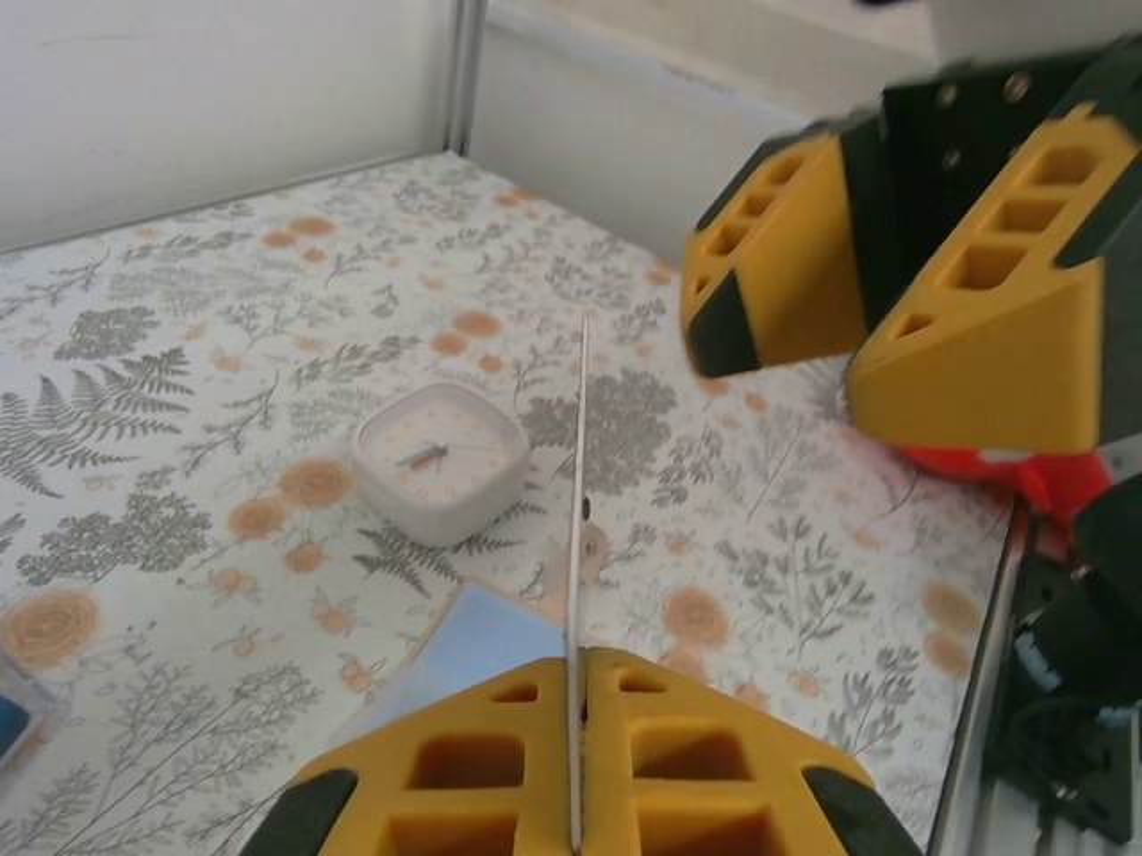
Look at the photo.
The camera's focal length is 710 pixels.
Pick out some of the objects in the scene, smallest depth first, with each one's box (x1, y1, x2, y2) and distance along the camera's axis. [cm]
light blue paper: [334, 585, 564, 745]; 36.5 cm
white alarm clock: [350, 382, 530, 547]; 41.2 cm

